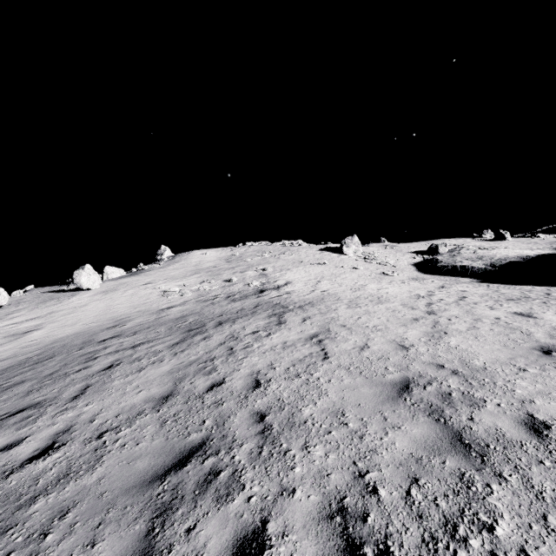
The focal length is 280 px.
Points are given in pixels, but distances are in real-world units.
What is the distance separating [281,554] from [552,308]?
14.7 meters

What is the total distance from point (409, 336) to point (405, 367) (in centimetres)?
246

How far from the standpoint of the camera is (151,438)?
5.04 meters

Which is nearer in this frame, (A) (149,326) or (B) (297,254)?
(A) (149,326)

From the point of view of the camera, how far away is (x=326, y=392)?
566 centimetres

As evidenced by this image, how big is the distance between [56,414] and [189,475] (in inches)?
189

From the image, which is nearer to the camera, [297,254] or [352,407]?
[352,407]

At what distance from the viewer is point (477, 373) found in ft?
18.6

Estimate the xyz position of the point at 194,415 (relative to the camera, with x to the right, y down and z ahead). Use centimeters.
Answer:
(-167, 274, 552)

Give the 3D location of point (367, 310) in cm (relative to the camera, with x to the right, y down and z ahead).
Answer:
(411, 149, 1271)

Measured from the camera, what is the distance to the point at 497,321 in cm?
961

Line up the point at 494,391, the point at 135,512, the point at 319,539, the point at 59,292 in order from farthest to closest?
the point at 59,292
the point at 494,391
the point at 135,512
the point at 319,539

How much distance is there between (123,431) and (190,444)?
5.71 ft

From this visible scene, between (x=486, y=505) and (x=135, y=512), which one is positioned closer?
(x=486, y=505)

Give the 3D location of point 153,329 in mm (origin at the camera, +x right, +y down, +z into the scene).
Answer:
(-6057, 2512, 13508)

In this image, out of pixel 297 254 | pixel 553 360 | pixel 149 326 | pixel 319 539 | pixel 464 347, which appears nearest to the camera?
pixel 319 539

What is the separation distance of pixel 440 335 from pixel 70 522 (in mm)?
9084

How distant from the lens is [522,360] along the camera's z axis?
20.1 feet

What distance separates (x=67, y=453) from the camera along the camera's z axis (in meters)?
5.03

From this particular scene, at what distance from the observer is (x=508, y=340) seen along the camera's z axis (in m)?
7.66

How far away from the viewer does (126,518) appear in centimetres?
338

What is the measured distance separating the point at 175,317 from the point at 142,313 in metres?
4.38

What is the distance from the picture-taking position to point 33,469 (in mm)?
4734
